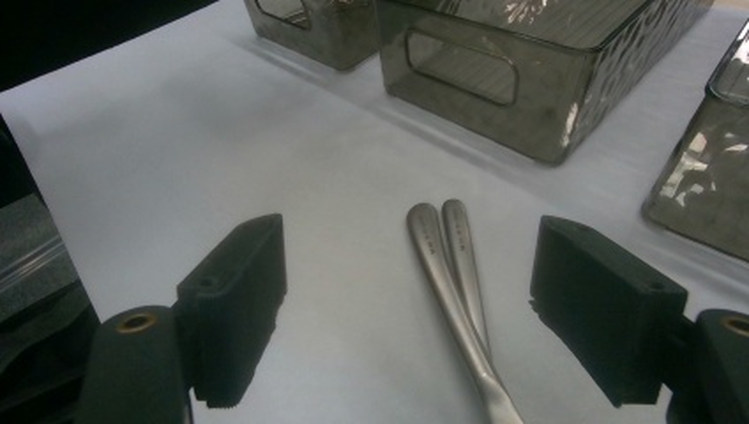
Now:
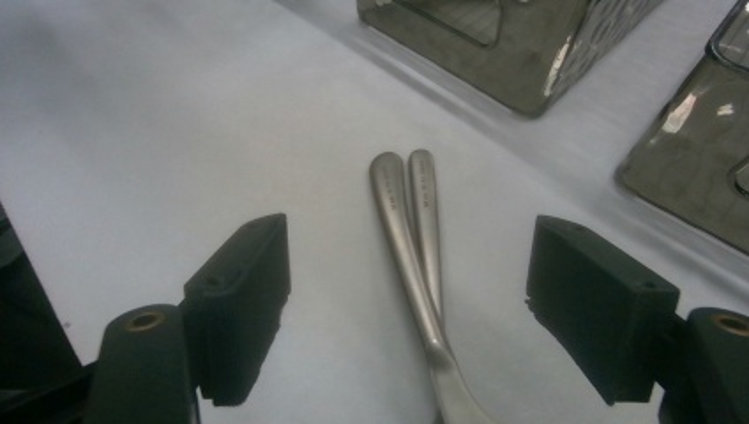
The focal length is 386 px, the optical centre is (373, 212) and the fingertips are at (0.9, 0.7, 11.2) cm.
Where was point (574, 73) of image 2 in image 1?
[589, 123]
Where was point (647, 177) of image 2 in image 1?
[673, 211]
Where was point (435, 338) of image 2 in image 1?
[485, 371]
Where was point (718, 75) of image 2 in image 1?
[721, 113]
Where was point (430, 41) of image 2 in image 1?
[452, 106]
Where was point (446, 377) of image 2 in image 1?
[500, 410]
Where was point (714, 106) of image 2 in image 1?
[724, 143]
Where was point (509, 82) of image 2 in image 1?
[529, 135]
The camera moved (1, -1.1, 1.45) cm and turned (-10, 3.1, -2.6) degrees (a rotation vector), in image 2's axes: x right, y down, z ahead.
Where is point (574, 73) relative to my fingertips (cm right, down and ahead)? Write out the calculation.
Same point in image 1: (589, 123)
Lens distortion: small, but the point shifts too little to triangulate reliably
Estimated depth ≈ 21.3 cm
Right of the camera = (x − centre x) × depth ÷ focal length = (574 − 373) × 21.3 ÷ 386 = 11.1 cm
Down from the camera = (y − centre y) × depth ÷ focal length = (73 − 212) × 21.3 ÷ 386 = -7.7 cm
From the fingertips = (right, down, depth) − fingertips = (11.1, -7.7, 21.3) − (0.9, 0.7, 11.2) = (10.2, -8.4, 10.1) cm
Would closing now pinch that exact spot? no
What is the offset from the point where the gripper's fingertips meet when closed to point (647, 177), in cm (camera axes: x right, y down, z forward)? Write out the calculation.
Same point in image 1: (673, 211)
Lens distortion: small
Corrected for the turn = (673, 211) rotated by (10, -3.1, 2.6) degrees = (645, 157)
Shift in y = 157 − 177 = -20 px
Pixels from centre = 157 − 212 = -55 px
Depth = (focal length × move down − pixels from centre × move ahead) ÷ shift = (386 × (-1.1) − (-55) × 1.45) ÷ (-20) = (-424.6 − (-79.75)) ÷ (-20) = -344.85 ÷ (-20) = 17.2 cm
Right of the camera = (x − centre x) × depth ÷ focal length = (647 − 373) × 17.2 ÷ 386 = 12.2 cm
Down from the camera = (y − centre y) × depth ÷ focal length = (177 − 212) × 17.2 ÷ 386 = -1.6 cm
From the fingertips = (right, down, depth) − fingertips = (12.2, -1.6, 17.2) − (0.9, 0.7, 11.2) = (11.3, -2.3, 6.0) cm
Would closing now pinch that exact spot? no
